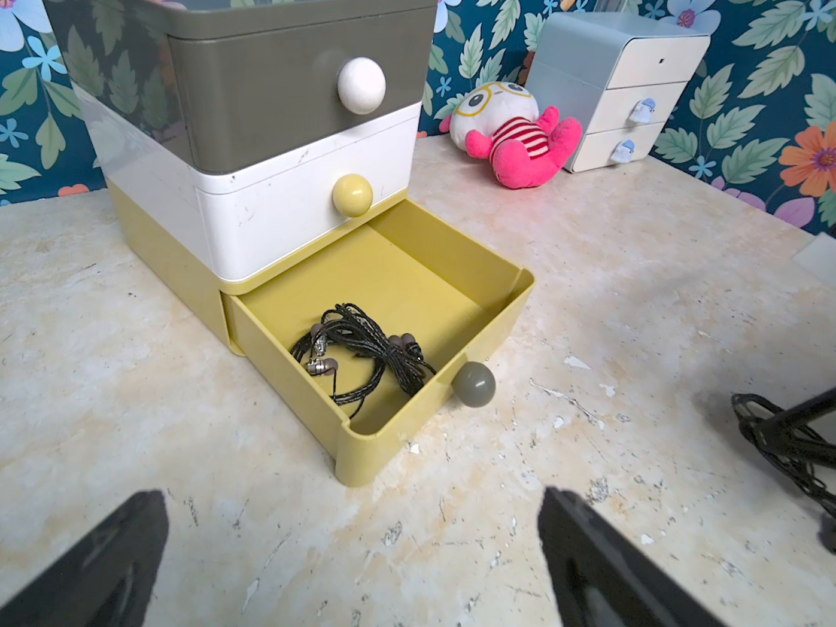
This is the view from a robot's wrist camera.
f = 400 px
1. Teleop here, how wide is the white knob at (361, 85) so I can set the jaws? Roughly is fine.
3 centimetres.
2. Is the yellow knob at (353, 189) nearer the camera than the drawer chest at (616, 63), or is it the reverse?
The yellow knob.
